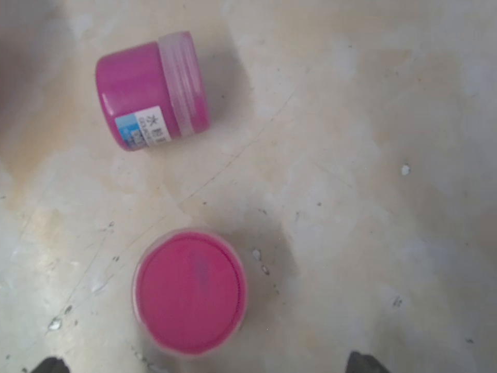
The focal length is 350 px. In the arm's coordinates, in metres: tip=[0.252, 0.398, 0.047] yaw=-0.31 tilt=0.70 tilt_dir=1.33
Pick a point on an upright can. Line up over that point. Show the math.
Upright can: pixel (189, 291)
Where the gripper would land: (211, 360)
Offset right in the picture ≈ -0.006 m
Offset up in the picture ≈ 0.017 m
Picture right, in the arm's axes = (cos(yaw), sin(yaw)) = (cos(-0.31), sin(-0.31)) = (0.952, -0.305)
Picture up, in the arm's axes = (-sin(yaw), cos(yaw)) = (0.305, 0.952)
Move = offset right · picture right + offset up · picture up = -0.006 · (0.952, -0.305) + 0.017 · (0.305, 0.952) = (-0.001, 0.018) m
Goal = tip + move = (0.252, 0.398) + (-0.001, 0.018) = (0.251, 0.416) m
Length of the move = √((-0.001)² + 0.018²) = 0.018 m
Lined up before moving (within 0.02 m)? 0.018 < 0.02, so yes
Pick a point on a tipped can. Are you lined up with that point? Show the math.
Tipped can: pixel (149, 92)
Where the gripper would land: (211, 360)
Offset right in the picture ≈ -0.021 m
Offset up in the picture ≈ 0.073 m
Picture right, in the arm's axes = (cos(yaw), sin(yaw)) = (cos(-0.31), sin(-0.31)) = (0.952, -0.305)
Picture up, in the arm's axes = (-sin(yaw), cos(yaw)) = (0.305, 0.952)
Move = offset right · picture right + offset up · picture up = -0.021 · (0.952, -0.305) + 0.073 · (0.305, 0.952) = (0.002, 0.076) m
Goal = tip + move = (0.252, 0.398) + (0.002, 0.076) = (0.254, 0.474) m
Length of the move = √(0.002² + 0.076²) = 0.076 m
Lined up (within 0.02 m)? 0.076 ≥ 0.02, so no
